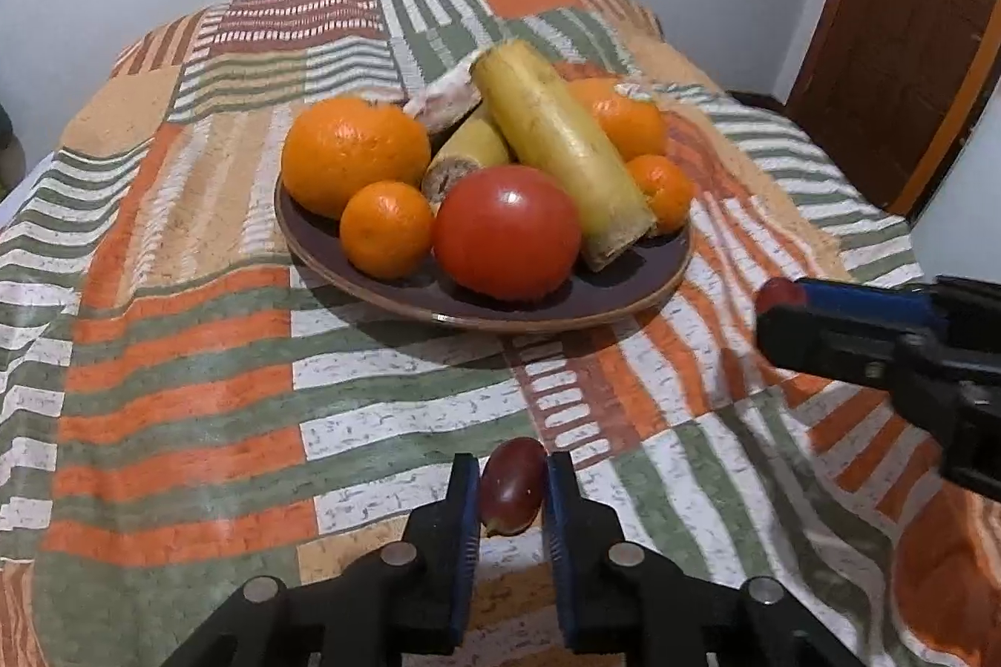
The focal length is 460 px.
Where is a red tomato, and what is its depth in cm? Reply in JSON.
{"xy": [507, 226], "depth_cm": 13.7}
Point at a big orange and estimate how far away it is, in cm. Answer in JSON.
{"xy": [343, 145], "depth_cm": 14.7}
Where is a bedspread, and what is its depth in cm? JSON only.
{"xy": [157, 417], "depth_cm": 12.7}
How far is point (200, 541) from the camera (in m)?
0.11
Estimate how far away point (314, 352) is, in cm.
15.1
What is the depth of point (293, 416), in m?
0.14
